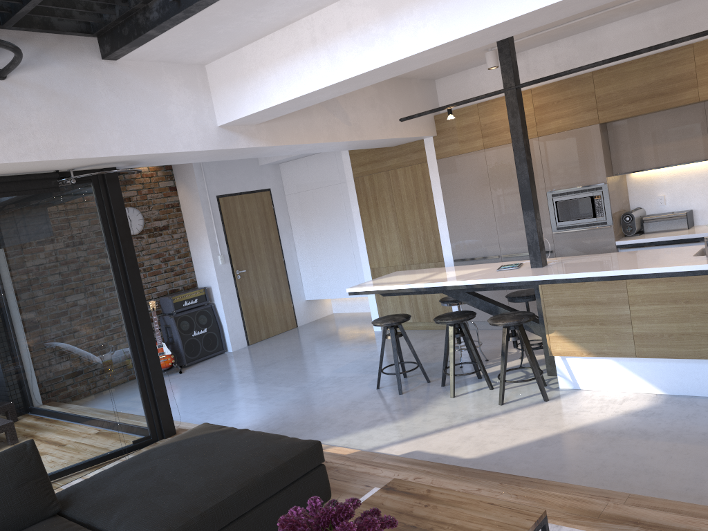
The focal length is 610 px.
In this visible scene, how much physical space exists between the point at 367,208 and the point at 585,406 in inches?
161

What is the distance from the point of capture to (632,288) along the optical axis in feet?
13.6

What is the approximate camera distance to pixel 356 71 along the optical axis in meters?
3.66

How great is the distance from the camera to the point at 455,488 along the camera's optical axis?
3.05m

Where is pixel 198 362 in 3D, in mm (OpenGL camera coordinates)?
(-2062, -1160, -8107)

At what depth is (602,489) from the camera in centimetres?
298

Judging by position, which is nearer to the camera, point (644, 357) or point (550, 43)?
point (644, 357)

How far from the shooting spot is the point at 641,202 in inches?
244

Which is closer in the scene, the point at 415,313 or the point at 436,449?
the point at 436,449

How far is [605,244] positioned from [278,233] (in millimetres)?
4829

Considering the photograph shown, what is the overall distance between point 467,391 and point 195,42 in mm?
3318

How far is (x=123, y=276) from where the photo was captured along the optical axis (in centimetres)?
447

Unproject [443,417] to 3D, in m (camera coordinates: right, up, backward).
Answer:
(0.67, -1.06, -4.56)

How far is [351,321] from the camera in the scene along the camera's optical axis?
355 inches

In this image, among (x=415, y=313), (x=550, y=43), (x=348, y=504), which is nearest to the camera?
(x=348, y=504)

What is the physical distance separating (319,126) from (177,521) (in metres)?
3.73

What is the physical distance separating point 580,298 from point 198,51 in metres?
3.16

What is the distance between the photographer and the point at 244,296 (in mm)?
8586

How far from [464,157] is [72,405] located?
4.53 meters

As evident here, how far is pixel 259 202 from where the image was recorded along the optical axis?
8911 millimetres

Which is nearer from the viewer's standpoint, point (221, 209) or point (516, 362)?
point (516, 362)

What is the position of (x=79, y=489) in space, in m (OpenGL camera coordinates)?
(-1.33, -1.04, -2.98)

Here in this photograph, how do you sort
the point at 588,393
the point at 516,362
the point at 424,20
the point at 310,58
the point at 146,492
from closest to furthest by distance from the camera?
the point at 146,492, the point at 424,20, the point at 310,58, the point at 588,393, the point at 516,362
